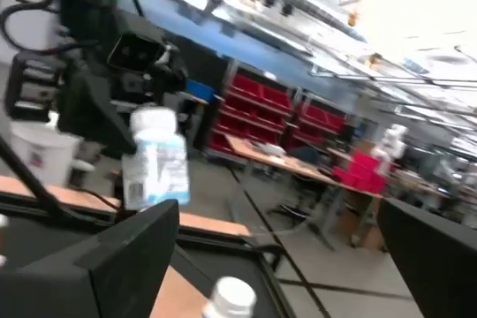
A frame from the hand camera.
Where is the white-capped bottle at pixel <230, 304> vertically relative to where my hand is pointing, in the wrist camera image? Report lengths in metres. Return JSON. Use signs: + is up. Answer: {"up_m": -0.166}
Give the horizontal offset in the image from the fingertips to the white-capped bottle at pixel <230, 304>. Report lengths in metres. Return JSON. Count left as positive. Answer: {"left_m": 0.030}
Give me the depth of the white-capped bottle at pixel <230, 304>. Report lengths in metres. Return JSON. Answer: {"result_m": 0.267}
